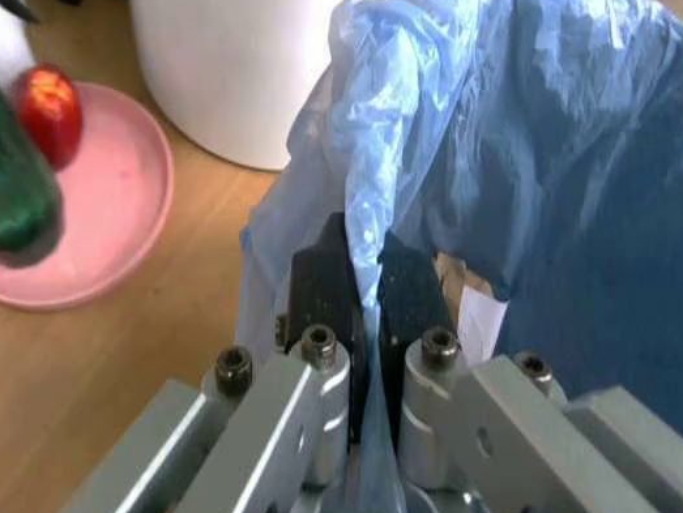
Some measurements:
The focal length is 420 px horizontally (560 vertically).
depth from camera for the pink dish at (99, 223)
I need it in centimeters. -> Roughly 41 cm.
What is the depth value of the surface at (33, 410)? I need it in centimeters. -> 35 cm or so.
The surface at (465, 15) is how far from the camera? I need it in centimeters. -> Approximately 14 cm.
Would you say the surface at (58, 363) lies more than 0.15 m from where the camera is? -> Yes
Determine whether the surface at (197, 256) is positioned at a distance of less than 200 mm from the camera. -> No
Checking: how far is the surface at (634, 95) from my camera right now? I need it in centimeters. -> It's roughly 18 cm from the lens.
